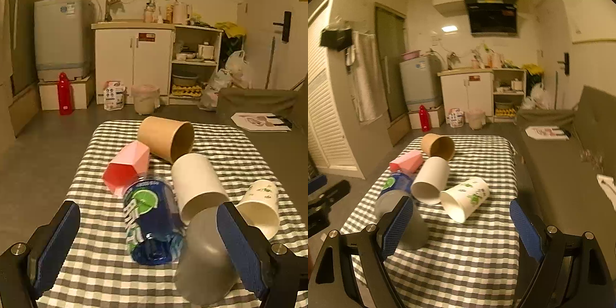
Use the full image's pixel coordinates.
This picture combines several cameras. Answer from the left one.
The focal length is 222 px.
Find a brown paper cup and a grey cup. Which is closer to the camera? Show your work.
Brown paper cup: at (165, 138), depth ≈ 39.7 cm
Grey cup: at (204, 264), depth ≈ 15.9 cm
Depths: 15.9 < 39.7
Closer: grey cup
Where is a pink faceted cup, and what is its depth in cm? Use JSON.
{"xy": [125, 168], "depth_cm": 32.6}
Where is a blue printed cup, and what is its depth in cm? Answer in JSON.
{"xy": [153, 222], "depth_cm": 22.8}
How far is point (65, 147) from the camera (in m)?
1.44
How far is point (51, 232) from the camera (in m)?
0.08
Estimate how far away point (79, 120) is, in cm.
181.8
